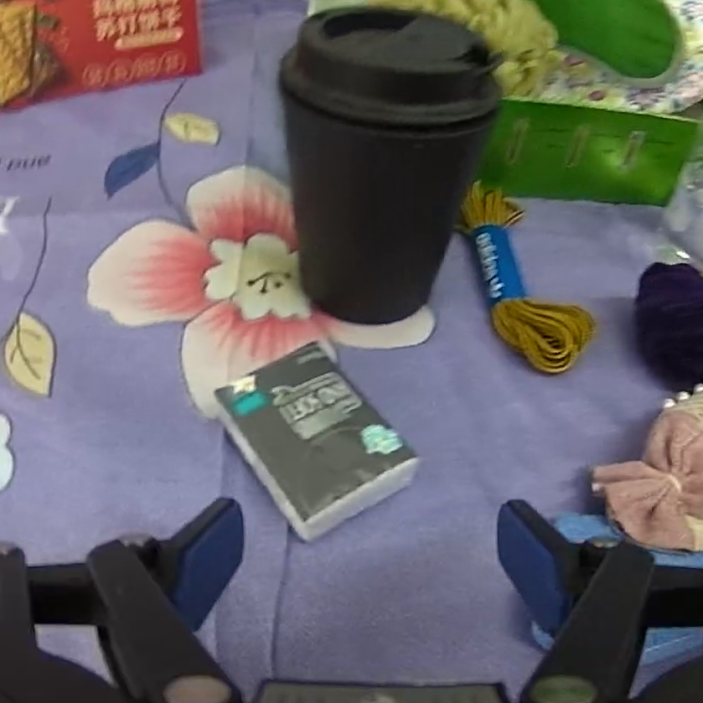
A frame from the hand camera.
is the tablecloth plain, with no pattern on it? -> No, it has a floral print.
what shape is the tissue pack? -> It's a flat rectangular block.
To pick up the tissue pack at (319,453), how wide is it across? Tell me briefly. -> Approximately 1.8 inches.
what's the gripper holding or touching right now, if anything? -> It isn't holding anything; the jaws are open and empty.
